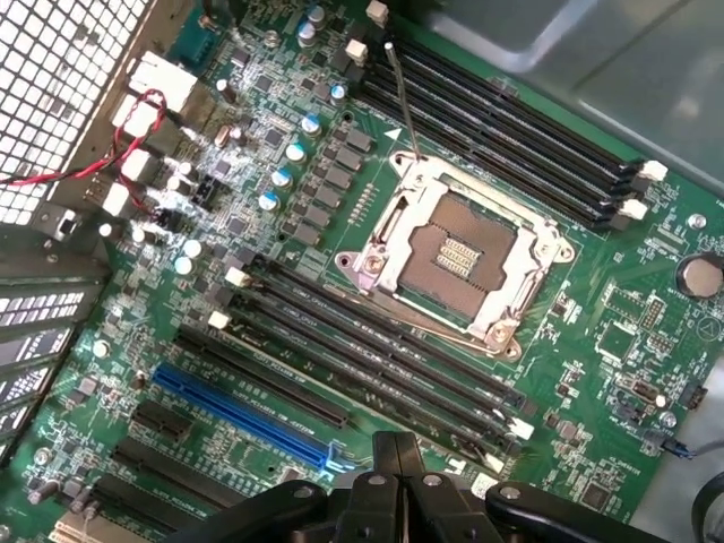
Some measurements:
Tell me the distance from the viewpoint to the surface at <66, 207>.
7.4 inches.

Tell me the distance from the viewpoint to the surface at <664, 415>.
8.7 inches.

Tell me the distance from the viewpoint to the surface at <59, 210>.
7.3 inches.

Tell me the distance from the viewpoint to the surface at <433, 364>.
8.6 inches.

